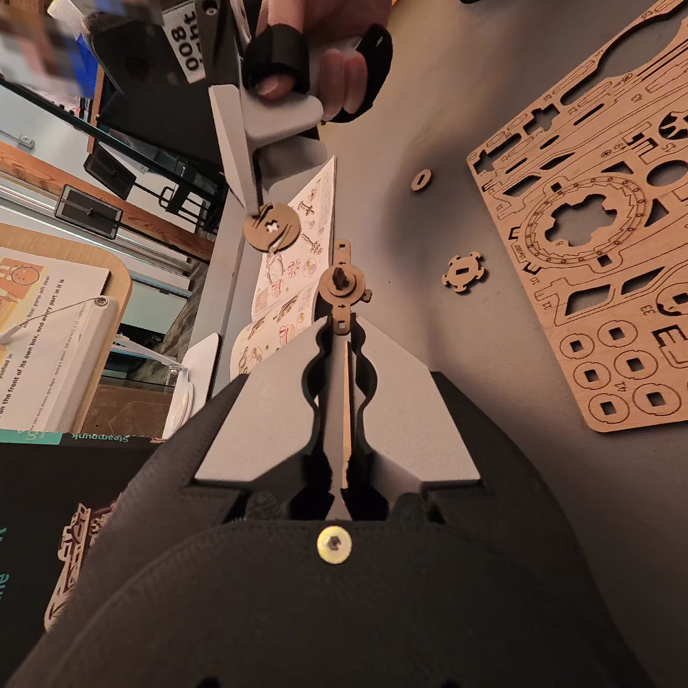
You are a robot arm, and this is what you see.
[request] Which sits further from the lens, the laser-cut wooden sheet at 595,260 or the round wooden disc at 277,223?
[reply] round wooden disc
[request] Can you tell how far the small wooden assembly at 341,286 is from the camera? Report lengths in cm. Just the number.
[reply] 14.6
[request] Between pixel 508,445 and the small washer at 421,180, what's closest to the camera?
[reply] pixel 508,445
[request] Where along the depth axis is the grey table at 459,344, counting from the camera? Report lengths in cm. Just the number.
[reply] 15.0
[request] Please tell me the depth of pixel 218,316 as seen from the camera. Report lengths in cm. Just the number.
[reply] 46.0
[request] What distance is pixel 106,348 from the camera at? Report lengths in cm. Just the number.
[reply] 32.6
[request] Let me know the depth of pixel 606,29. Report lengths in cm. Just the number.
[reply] 14.0
